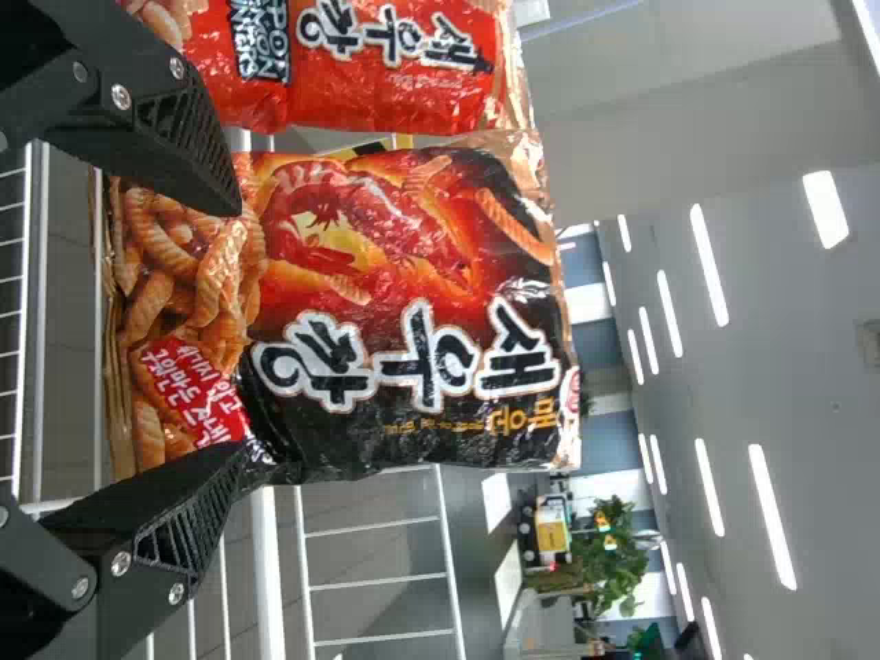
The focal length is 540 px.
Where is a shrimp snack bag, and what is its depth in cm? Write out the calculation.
Position in the image: (367, 323)
Opposite edges: (110, 318), (563, 298)
Size in the image = √((563 - 110)² + (318 - 298)²) = 453 px
Actual size ≈ 19.3 cm
Distance = focal length · actual size / size in the image = 540 · 19.3 / 453 = 23.0 cm
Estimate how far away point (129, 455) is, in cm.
20.0
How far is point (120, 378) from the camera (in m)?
0.203
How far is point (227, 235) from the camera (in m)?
0.220
